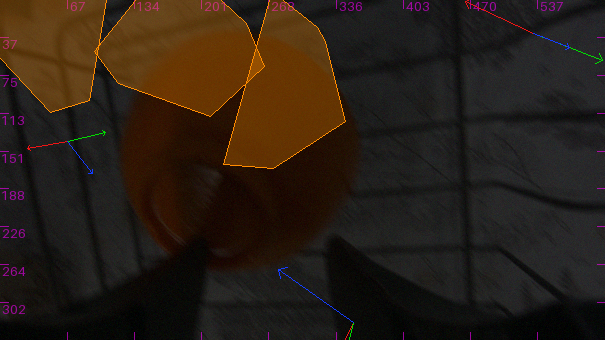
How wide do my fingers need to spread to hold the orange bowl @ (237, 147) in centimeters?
around 10.0 cm
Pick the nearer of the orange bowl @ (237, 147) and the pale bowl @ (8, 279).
the orange bowl
